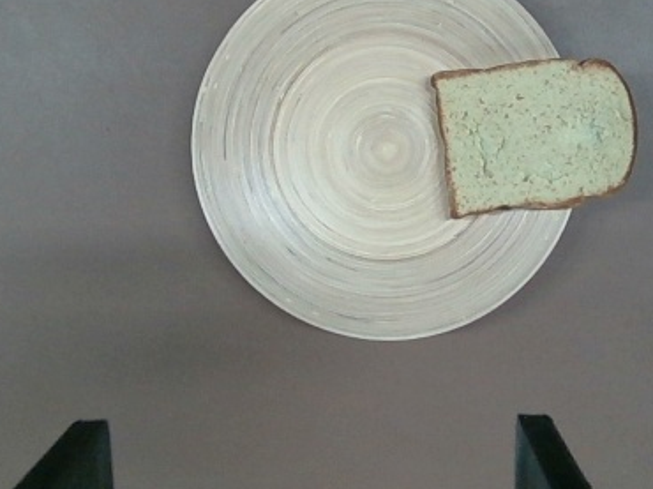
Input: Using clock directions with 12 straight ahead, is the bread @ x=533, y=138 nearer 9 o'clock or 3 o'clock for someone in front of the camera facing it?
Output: 9 o'clock.
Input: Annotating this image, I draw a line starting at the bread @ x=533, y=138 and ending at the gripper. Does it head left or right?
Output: Left.
